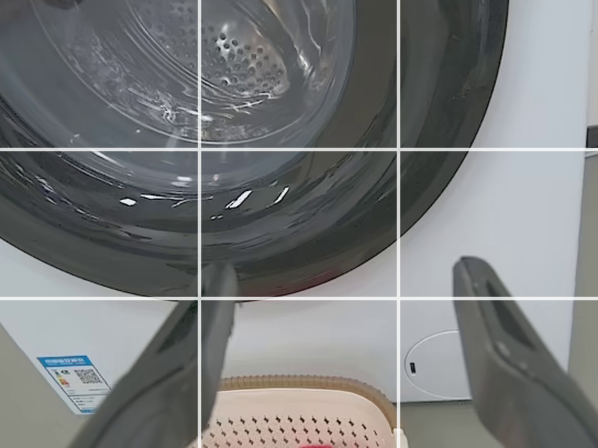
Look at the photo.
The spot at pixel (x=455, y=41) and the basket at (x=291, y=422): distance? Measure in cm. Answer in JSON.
{"value_cm": 38.8}
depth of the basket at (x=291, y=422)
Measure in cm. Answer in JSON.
{"value_cm": 54.1}
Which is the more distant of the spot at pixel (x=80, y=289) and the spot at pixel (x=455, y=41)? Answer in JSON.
{"value": "spot at pixel (x=80, y=289)"}
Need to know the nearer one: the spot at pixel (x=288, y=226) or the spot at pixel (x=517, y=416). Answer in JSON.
{"value": "spot at pixel (x=517, y=416)"}
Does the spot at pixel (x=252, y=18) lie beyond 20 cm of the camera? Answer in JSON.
{"value": true}
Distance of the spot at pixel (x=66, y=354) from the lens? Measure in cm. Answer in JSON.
{"value_cm": 64.7}
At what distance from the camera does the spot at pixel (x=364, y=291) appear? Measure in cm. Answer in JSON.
{"value_cm": 50.9}
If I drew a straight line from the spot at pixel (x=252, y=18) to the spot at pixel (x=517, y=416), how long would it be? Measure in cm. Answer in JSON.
{"value_cm": 38.3}
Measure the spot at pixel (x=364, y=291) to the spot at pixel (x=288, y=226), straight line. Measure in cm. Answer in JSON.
{"value_cm": 10.8}
